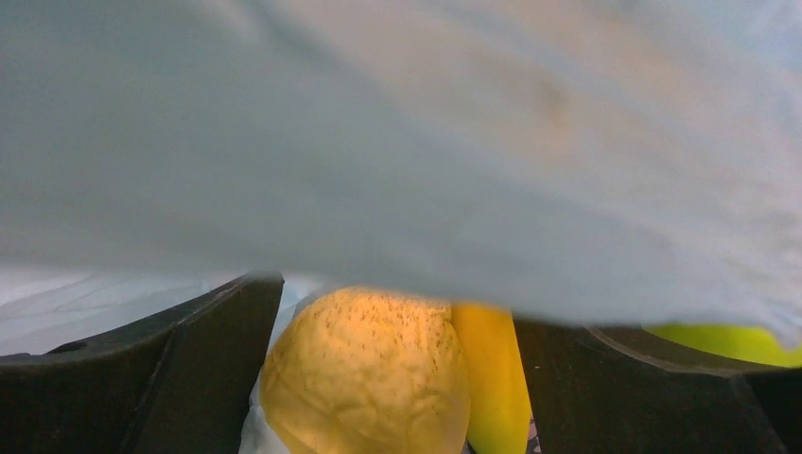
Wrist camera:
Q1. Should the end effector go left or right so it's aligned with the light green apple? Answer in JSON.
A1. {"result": "right"}

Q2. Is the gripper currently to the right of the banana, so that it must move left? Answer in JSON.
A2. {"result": false}

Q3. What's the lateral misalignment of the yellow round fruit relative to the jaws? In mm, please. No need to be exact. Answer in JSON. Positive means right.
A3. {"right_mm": -6}

